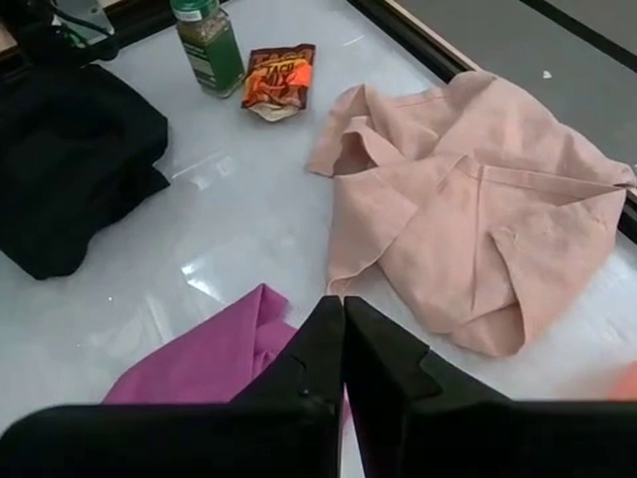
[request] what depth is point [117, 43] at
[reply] 55.1 centimeters
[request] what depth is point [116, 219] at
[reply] 40.9 centimeters
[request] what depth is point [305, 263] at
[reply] 37.2 centimeters
